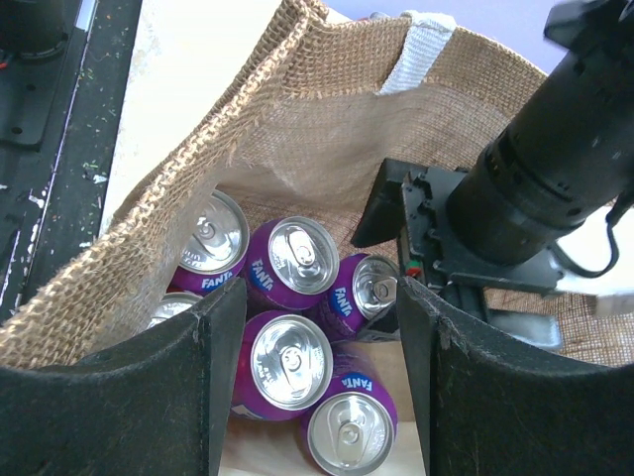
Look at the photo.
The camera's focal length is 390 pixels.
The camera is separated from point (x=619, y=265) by 9.1 inches.
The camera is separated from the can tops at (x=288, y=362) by 8.9 inches.
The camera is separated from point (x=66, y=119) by 12.6 inches.
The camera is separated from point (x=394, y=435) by 9.7 inches.
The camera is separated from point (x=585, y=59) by 5.5 inches.
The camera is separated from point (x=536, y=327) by 8.7 inches.
